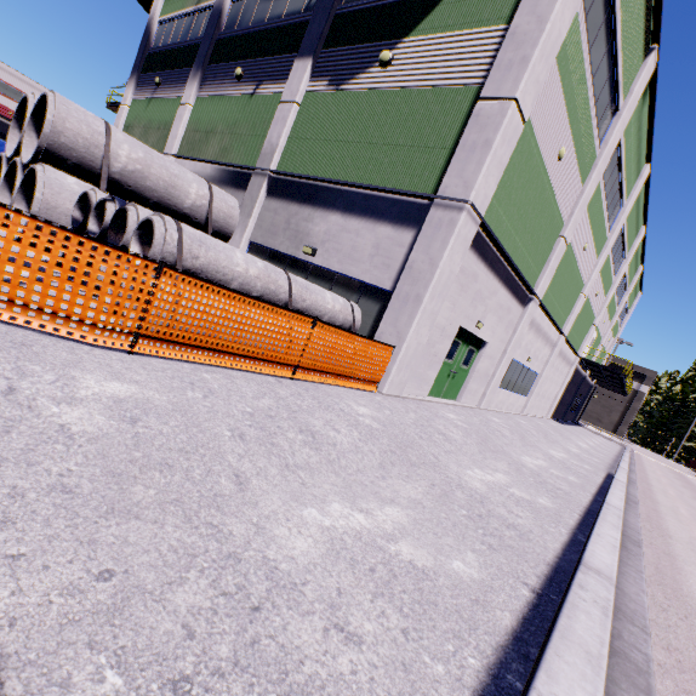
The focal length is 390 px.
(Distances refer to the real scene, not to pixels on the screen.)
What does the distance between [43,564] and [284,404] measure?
3.75 m

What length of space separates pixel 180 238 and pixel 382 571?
5538mm

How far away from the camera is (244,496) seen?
3.51m

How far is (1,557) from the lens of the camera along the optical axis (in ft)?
6.73

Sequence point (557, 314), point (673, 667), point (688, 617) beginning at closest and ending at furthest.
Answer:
1. point (673, 667)
2. point (688, 617)
3. point (557, 314)

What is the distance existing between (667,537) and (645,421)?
221 feet

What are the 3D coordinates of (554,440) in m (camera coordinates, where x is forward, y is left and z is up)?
(18.08, -9.65, -4.36)

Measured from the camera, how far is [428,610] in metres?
3.09

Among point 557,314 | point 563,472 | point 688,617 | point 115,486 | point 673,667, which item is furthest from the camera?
point 557,314

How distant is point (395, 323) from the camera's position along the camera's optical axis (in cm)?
999

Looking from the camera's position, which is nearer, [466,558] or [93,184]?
[466,558]

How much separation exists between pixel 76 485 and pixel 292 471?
208 cm

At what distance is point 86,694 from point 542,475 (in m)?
10.6

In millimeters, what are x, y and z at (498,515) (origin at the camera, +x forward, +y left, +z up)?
(5872, -2309, -2575)

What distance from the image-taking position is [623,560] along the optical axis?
17.7 ft

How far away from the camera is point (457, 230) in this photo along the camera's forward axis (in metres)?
9.49

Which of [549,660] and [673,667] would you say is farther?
[673,667]

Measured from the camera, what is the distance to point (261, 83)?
51.9 ft

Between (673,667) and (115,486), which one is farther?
(673,667)

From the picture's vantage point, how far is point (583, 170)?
14.9m

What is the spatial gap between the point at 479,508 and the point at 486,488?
4.16 ft

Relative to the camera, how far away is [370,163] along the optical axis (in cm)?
1171

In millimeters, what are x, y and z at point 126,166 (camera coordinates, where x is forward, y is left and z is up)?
(10660, 6018, 4914)
